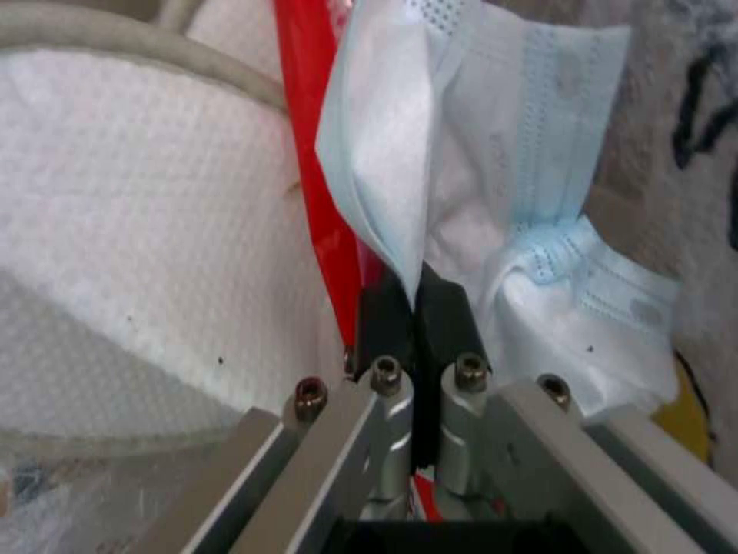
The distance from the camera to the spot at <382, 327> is 110 millimetres.
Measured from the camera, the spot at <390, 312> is 115 millimetres away.
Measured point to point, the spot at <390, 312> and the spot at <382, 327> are 6 millimetres apart.
